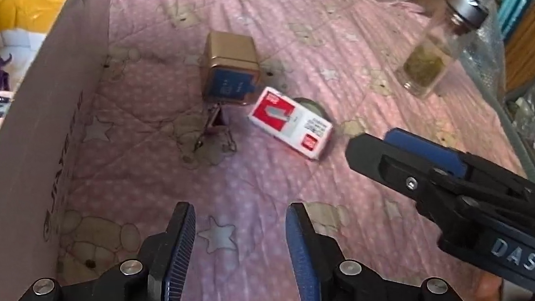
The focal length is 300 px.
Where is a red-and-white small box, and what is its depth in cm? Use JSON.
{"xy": [285, 119], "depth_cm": 26.0}
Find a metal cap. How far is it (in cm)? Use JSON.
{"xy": [460, 1], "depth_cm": 29.3}
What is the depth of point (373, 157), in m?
0.128
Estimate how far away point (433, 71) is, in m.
0.383
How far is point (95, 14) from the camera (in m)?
0.187
